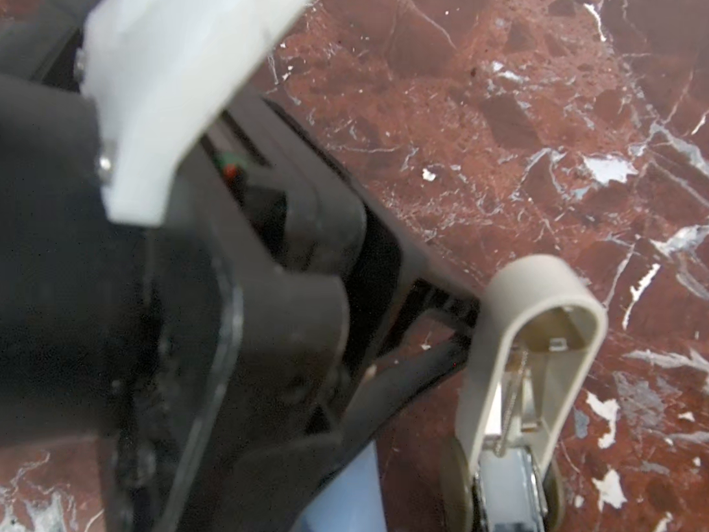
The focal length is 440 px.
How far off is the beige stapler seen at x=523, y=381 from whoever took this picture? Tell me briefly.
Close to 4.6 inches.
What is the direct line distance between the surface at x=669, y=206 and the beige stapler seen at x=523, y=381? Answer in a sentence.
The distance is about 5.0 inches.
Depth to the surface at x=669, y=206, please. Tell me briefly.
7.6 inches.
Identify the one closer to the camera: the surface at x=589, y=314 or the surface at x=555, y=2. Answer in a sentence.
The surface at x=589, y=314 is the nearer one.
What's the z-distance of the surface at x=555, y=343 from the camera? Tell me briefly.
Roughly 4.1 inches from the viewpoint.
How far does the camera sit from the surface at x=656, y=402? Tell me briefly.
6.1 inches, roughly.
